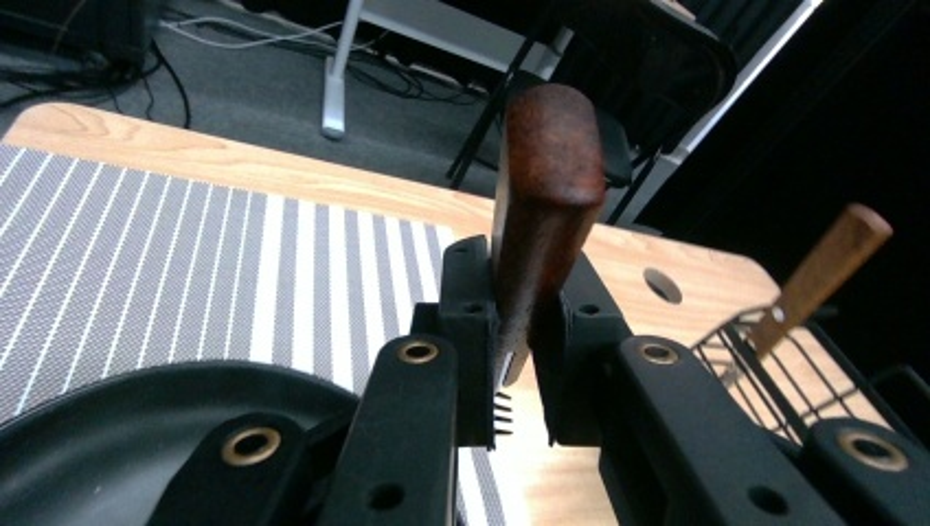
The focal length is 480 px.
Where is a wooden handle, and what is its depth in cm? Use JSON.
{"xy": [856, 235], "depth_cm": 19.3}
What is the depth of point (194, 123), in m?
1.254
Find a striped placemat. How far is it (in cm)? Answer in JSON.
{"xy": [165, 268], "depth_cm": 27.6}
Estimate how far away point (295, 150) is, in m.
1.362
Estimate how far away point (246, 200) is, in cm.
33.7
